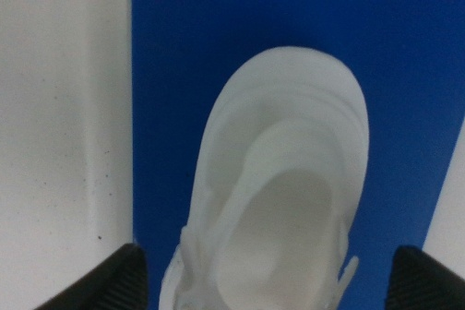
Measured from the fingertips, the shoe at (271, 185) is 2.9 centimeters away.
